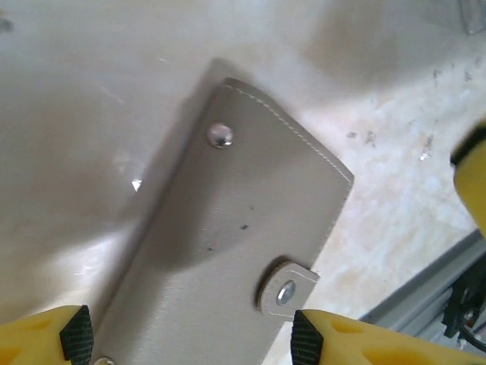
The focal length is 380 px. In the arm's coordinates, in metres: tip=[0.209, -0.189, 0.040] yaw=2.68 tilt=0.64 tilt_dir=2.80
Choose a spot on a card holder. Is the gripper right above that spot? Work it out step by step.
Card holder: pixel (224, 243)
Spot straight below the gripper: (153, 288)
Offset right in the picture ≈ 0.024 m
Offset up in the picture ≈ 0.008 m
Picture right, in the arm's axes = (cos(yaw), sin(yaw)) = (cos(2.68), sin(2.68)) = (-0.895, 0.445)
Picture up, in the arm's axes = (-sin(yaw), cos(yaw)) = (-0.445, -0.895)
Move = offset right × picture right + offset up × picture up = 0.024 × (-0.895, 0.445) + 0.008 × (-0.445, -0.895) = (-0.025, 0.004) m
New position = tip + move = (0.209, -0.189) + (-0.025, 0.004) = (0.184, -0.185) m
Length of the move = √((-0.025)² + 0.004²) = 0.025 m
Lined up (within 0.02 m)? 0.025 ≥ 0.02, so no
